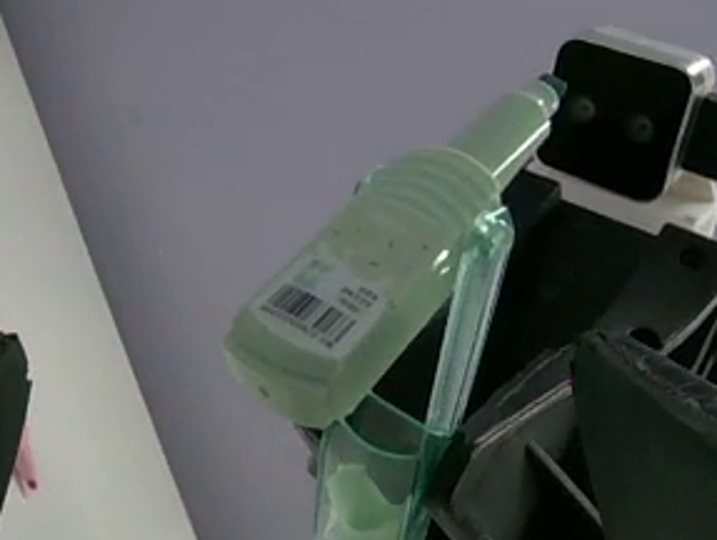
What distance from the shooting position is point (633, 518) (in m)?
0.120

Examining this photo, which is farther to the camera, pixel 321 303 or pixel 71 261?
pixel 71 261

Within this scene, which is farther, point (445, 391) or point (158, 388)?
point (158, 388)

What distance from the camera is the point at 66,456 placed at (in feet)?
2.104

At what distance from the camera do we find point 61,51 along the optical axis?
2.983 feet

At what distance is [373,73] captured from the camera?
87.8 centimetres

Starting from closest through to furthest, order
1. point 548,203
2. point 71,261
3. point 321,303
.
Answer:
point 321,303
point 548,203
point 71,261

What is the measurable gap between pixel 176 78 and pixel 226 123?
0.064 meters

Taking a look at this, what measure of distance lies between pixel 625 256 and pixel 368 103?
0.637 metres

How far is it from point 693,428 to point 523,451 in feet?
0.332

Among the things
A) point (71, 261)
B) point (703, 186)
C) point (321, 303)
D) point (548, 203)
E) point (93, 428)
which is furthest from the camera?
point (71, 261)

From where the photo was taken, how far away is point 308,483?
34.64 inches

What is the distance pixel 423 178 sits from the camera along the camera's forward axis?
0.154 meters

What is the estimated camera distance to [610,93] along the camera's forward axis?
0.281 meters

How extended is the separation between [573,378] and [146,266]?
0.781 metres

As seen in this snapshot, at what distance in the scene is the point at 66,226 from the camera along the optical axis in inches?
31.74

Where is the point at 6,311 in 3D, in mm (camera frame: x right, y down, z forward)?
(-232, 27, 638)

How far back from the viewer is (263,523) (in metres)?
0.884

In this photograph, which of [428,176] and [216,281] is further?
[216,281]

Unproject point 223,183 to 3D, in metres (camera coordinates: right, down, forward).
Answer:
(-0.124, -0.079, 0.891)

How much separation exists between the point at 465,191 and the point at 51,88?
0.832 m

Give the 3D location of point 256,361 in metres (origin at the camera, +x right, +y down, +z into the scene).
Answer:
(-0.015, 0.013, 0.139)
